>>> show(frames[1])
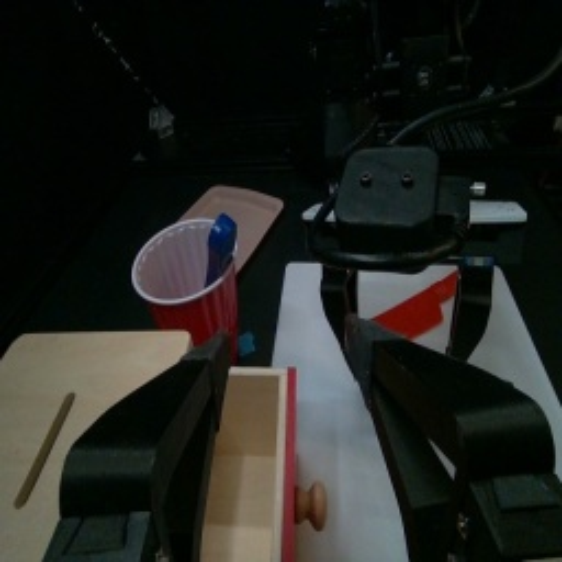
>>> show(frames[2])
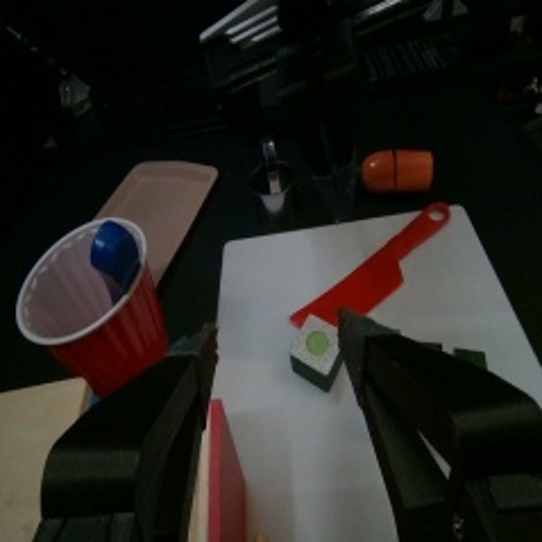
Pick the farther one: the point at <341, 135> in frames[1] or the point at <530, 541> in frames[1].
The point at <341, 135> in frames[1]

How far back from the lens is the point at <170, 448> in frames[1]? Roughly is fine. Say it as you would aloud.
Eight centimetres

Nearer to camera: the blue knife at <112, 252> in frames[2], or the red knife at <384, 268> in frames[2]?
The blue knife

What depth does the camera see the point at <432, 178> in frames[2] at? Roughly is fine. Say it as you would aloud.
Thirty-nine centimetres

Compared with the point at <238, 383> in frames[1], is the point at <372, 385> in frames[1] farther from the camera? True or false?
False

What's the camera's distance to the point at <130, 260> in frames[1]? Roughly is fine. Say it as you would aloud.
Fifty-one centimetres

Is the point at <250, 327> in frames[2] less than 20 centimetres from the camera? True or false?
False

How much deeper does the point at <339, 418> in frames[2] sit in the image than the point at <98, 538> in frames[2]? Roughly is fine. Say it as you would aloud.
Twenty-one centimetres

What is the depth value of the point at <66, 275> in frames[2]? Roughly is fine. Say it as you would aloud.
Twenty-nine centimetres

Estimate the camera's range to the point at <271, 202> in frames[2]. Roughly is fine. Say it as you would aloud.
Forty-one centimetres

